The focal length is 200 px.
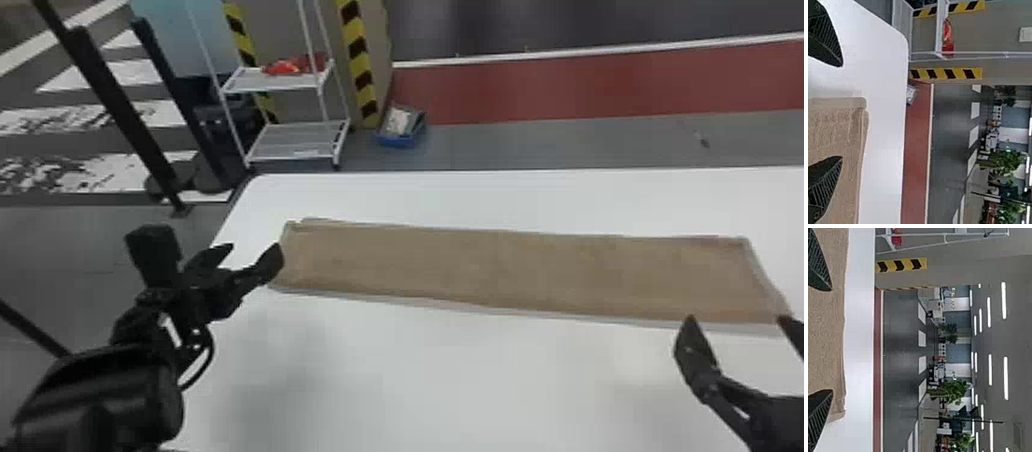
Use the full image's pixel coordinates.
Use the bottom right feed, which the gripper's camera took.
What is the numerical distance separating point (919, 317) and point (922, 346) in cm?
117.0

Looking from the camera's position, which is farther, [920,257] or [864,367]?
[920,257]

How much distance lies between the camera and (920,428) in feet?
21.133

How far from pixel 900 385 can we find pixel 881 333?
1.719 metres

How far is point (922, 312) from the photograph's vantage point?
25.040 ft

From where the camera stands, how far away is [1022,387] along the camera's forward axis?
15.951 ft

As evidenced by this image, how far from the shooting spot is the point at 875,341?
9.716 ft

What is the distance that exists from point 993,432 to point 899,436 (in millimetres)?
4855

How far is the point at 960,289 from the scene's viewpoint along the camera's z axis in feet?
32.906

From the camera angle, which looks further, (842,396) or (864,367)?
(864,367)

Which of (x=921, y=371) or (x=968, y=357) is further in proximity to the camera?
(x=968, y=357)

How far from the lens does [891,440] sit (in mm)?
3680

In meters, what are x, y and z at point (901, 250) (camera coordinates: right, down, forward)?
(-0.200, -0.968, 2.181)

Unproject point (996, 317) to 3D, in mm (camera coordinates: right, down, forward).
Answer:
(2750, -822, 7363)

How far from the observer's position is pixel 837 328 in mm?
409

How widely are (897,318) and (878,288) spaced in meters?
1.329

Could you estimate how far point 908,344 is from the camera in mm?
5333

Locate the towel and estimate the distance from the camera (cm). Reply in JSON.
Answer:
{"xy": [811, 335], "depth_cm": 33.2}
